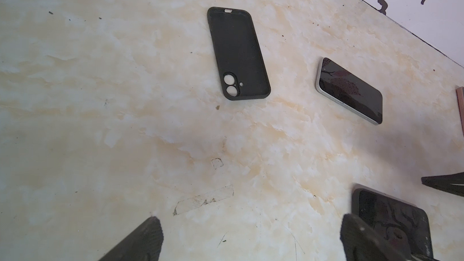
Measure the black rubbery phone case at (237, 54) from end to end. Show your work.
True size ≈ 14.5 cm
Edge pixels: (228, 12), (248, 99)
Size in pixels = √((248 - 228)² + (99 - 12)²) = 89 px
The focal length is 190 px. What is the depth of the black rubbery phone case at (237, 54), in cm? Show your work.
Depth = focal length × true size / size in pixels = 190 × 14.5 / 89 = 31.0 cm
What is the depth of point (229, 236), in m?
0.215
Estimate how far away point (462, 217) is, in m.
0.354
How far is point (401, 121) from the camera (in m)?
0.381
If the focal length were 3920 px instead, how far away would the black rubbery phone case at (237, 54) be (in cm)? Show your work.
Depth = focal length × true size / size in pixels = 3920 × 14.5 / 89 = 638.7 cm
